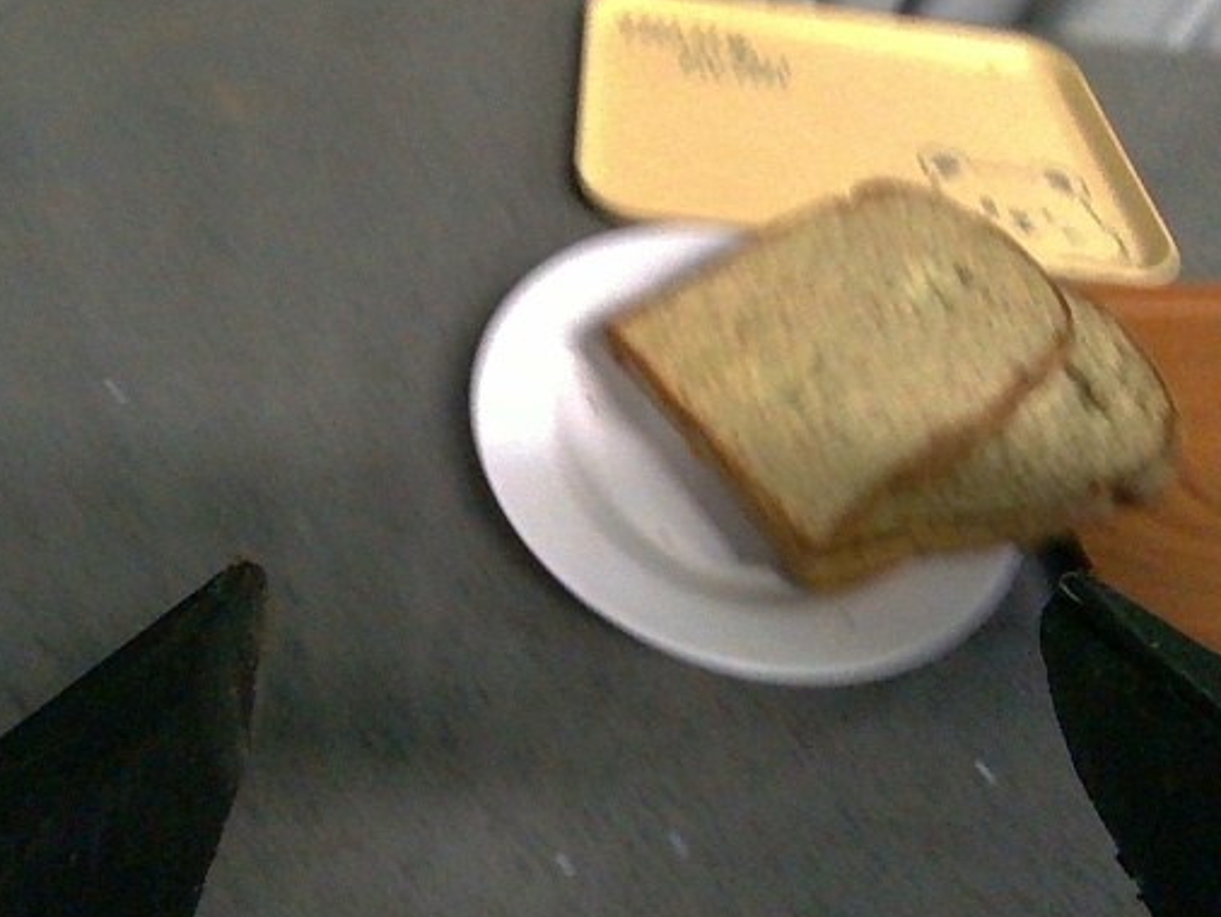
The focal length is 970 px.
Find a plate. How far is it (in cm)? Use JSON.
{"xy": [643, 532], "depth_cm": 33.8}
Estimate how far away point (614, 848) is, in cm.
26.8
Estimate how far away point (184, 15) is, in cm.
54.3
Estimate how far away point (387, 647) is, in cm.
30.1
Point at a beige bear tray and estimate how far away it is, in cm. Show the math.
Position in the image: (734, 109)
Edge pixels: (583, 92), (1130, 165)
Span in the image = sqrt((1130 - 583)**2 + (165 - 92)**2) = 552 px
Real span ~ 31.1 cm
Depth = focal length * real span / span in the image = 970 * 31.1 / 552 = 54.7 cm
